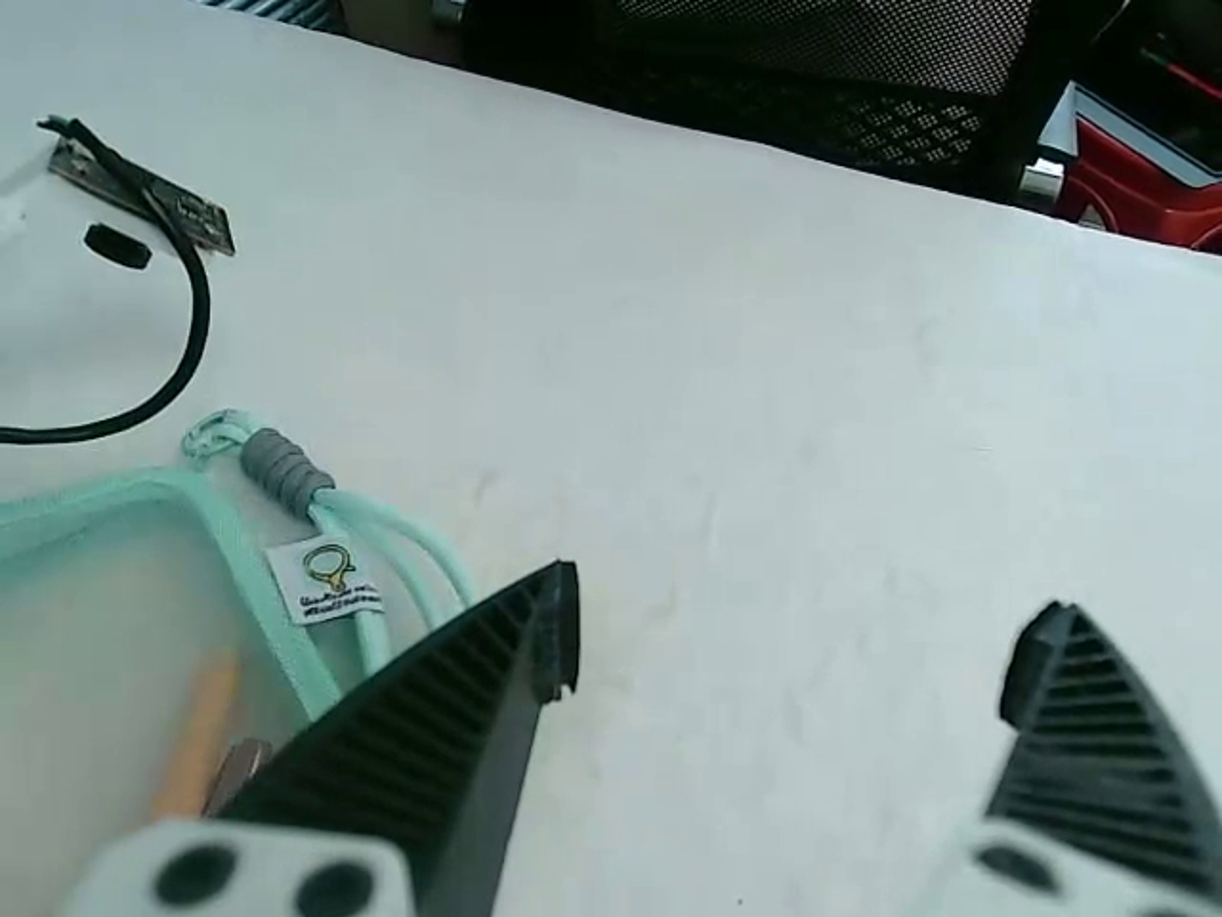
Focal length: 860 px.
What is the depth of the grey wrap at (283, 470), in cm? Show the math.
Actual span ≈ 1.7 cm
Edge pixels: (266, 492), (301, 450)
Span in pixels = √((301 - 266)² + (492 - 450)²) = 55 px
Depth = focal length × actual span / span in pixels = 860 × 1.7 / 55 = 26.6 cm
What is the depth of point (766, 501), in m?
0.295
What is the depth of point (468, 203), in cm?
39.1
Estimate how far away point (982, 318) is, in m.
0.356
